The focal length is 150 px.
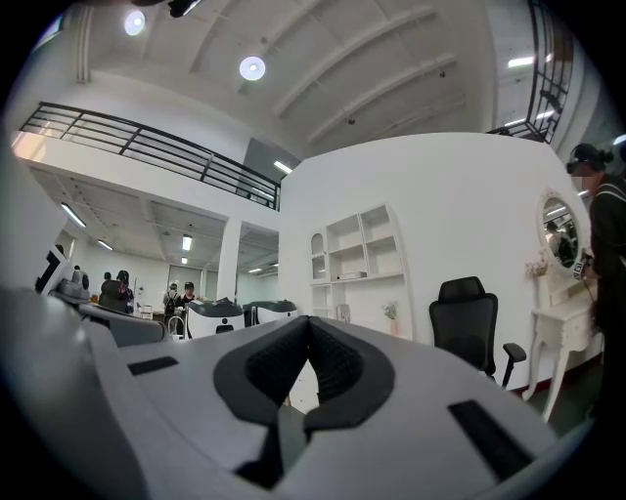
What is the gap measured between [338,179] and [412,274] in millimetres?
1597

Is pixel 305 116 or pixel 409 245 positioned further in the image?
pixel 305 116

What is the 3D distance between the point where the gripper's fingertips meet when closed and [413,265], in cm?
142.8

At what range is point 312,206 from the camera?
7.619 ft

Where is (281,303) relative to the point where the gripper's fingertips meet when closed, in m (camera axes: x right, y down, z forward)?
(-0.369, 0.659, 1.648)

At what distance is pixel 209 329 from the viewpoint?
1.039m

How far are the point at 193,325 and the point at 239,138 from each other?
4055 mm

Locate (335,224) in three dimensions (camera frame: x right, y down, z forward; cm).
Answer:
(27.6, -24.9, 163.2)

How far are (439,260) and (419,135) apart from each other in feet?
4.845

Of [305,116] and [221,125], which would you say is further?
[305,116]

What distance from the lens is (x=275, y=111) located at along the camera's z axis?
3.632 m

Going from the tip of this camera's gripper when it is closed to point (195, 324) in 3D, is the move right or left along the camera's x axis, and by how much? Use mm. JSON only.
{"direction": "left", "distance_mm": 1035}

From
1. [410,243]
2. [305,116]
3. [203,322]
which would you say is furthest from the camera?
[305,116]

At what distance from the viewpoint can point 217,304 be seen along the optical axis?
118.2cm

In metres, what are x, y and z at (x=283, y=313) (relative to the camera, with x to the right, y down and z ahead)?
(-0.340, 0.819, 1.674)

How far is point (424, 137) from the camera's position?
1.232 meters

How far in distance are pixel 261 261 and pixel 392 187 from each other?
543.7 cm

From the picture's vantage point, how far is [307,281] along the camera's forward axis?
206.7 cm

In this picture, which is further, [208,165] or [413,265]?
[208,165]

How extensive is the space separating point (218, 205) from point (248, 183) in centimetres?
111.1

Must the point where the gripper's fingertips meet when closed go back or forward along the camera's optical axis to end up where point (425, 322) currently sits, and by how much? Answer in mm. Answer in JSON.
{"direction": "forward", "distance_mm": 881}

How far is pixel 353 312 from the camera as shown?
149.9 centimetres

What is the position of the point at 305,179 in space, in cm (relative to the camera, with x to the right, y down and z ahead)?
(-10.7, -126.0, 263.0)

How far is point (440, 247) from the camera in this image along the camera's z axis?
103.9 centimetres

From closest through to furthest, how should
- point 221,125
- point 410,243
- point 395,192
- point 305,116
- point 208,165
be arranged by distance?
1. point 410,243
2. point 395,192
3. point 208,165
4. point 221,125
5. point 305,116

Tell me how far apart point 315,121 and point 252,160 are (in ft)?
8.016

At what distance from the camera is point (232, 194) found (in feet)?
7.582
